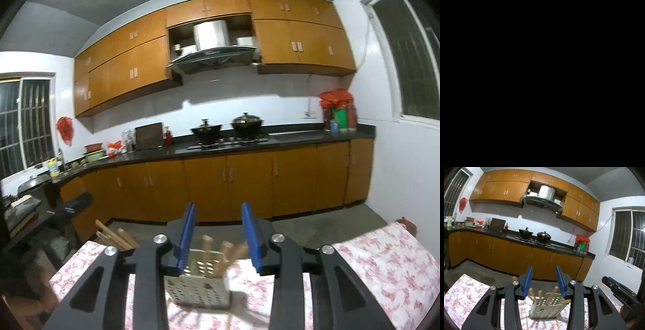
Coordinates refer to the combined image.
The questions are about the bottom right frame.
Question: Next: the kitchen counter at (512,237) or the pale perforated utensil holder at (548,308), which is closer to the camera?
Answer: pale perforated utensil holder

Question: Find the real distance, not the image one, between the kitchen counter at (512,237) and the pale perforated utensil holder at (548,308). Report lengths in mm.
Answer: 1342

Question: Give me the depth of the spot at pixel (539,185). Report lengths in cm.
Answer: 136.6

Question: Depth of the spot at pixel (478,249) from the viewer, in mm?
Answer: 1156

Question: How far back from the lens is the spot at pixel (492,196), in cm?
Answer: 113.1

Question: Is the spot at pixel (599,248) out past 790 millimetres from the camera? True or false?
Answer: True

